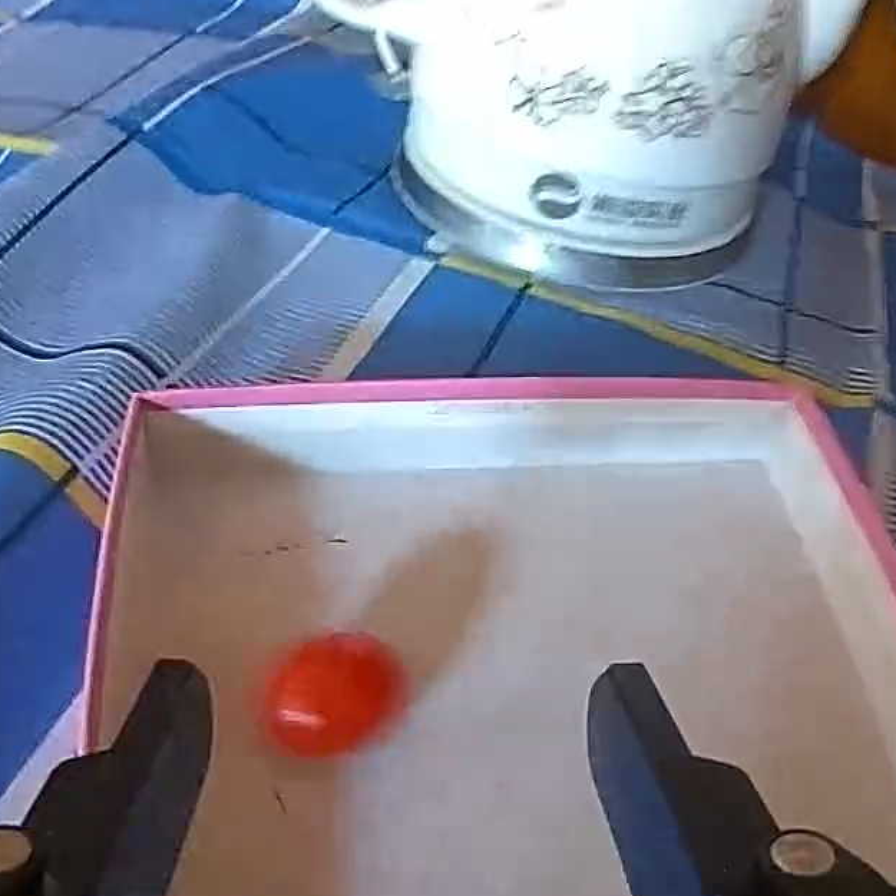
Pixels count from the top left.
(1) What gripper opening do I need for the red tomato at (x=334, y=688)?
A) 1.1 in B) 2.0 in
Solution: A) 1.1 in
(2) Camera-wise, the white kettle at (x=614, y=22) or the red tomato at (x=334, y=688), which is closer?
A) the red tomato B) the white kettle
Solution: A) the red tomato
